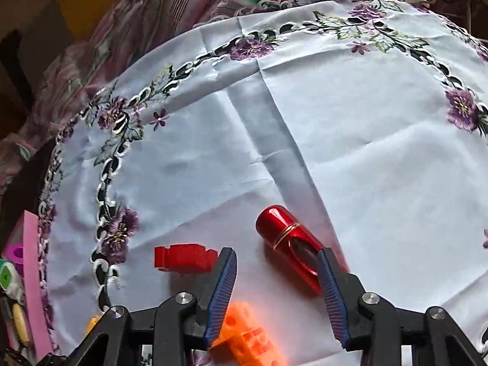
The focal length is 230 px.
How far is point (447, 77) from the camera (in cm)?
20.8
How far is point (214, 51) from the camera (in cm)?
29.0
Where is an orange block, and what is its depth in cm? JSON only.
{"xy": [255, 351], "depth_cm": 11.9}
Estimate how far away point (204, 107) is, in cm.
24.5
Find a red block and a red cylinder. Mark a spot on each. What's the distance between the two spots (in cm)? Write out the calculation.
Red block: pixel (183, 258), depth ≈ 14.6 cm
Red cylinder: pixel (289, 241), depth ≈ 14.8 cm
Difference across the image ≈ 7.3 cm
Depth difference = 14.8 − 14.6 = 0.2 cm
Total distance = √(difference across the image² + depth difference²) = √(7.3² + 0.2²) = 7.3 cm
